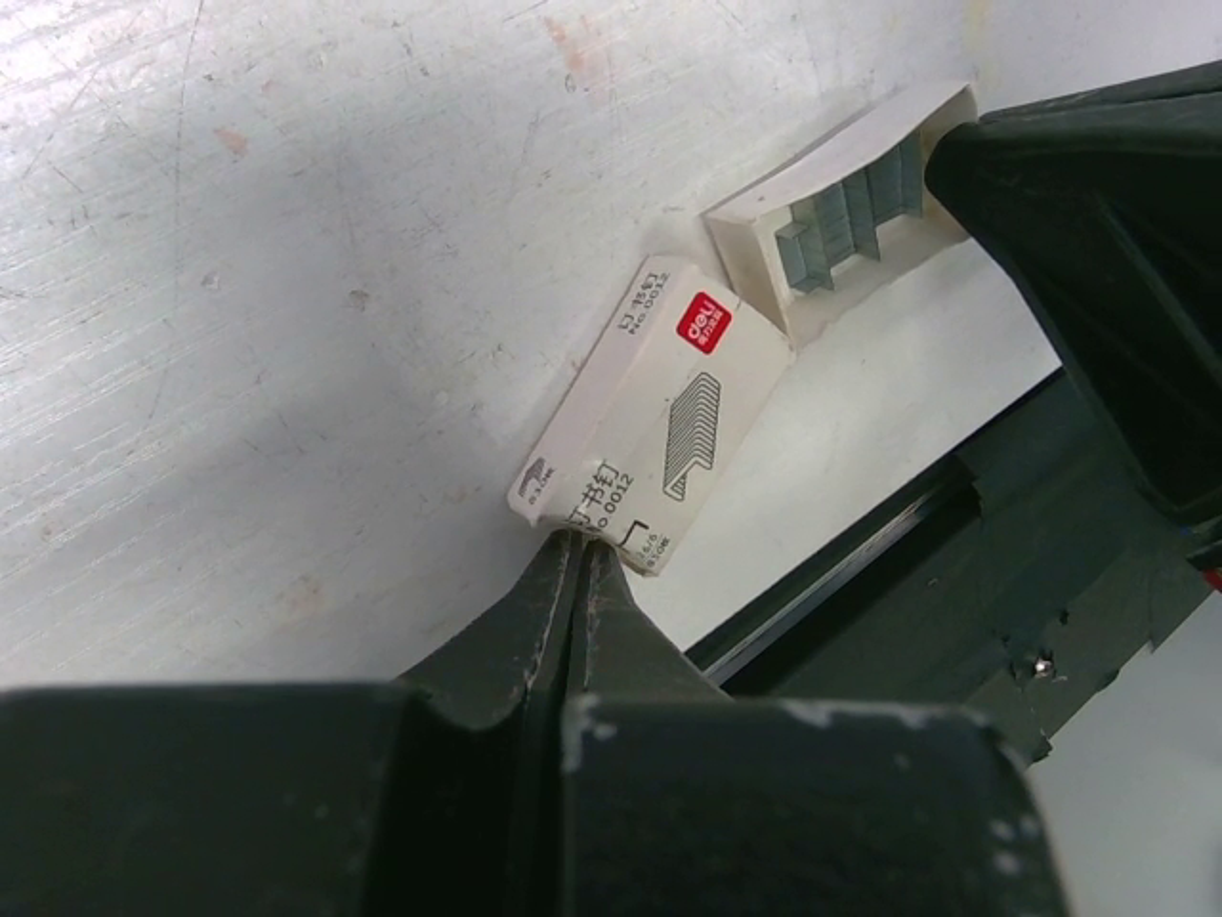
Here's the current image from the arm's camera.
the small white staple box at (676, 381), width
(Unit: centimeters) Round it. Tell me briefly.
Something like 3 centimetres.

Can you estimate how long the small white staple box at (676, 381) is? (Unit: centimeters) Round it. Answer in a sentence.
That's around 5 centimetres.

